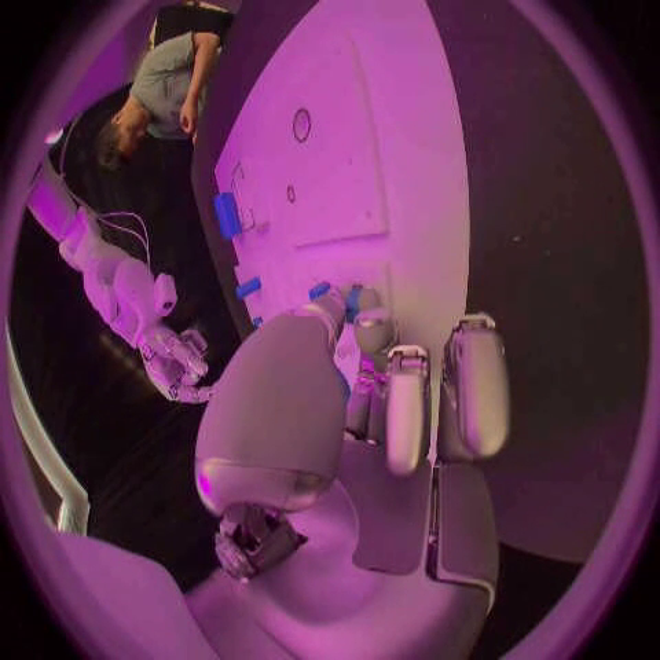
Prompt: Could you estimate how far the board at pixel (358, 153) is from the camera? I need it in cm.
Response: Close to 9.7 cm.

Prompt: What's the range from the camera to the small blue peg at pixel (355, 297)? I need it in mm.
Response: Around 133 mm.

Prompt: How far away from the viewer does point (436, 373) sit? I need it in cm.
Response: That's 12.8 cm.

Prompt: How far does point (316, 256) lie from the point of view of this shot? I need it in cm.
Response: Somewhere near 16.6 cm.

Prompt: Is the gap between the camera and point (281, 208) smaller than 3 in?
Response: no

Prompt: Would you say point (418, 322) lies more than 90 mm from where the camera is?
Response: yes

